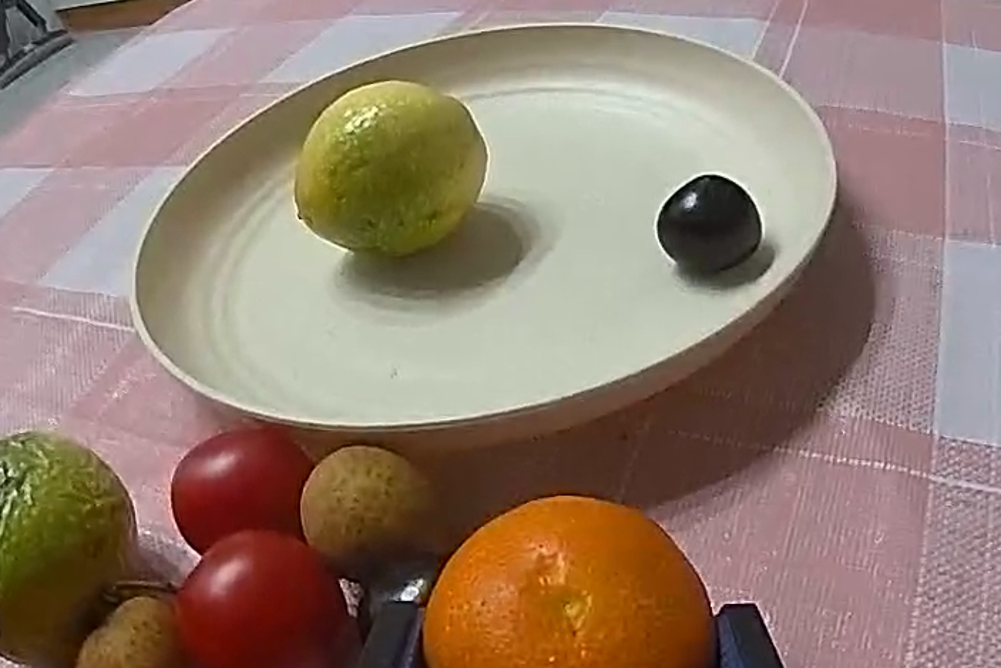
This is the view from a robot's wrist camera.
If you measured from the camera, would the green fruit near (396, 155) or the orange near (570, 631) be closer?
Should be the orange.
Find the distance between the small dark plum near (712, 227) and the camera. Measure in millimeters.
The small dark plum near (712, 227) sits about 211 mm away.
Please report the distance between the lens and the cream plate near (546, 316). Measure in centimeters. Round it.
22 cm, roughly.
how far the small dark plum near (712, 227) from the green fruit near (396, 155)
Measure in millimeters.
Close to 82 mm.
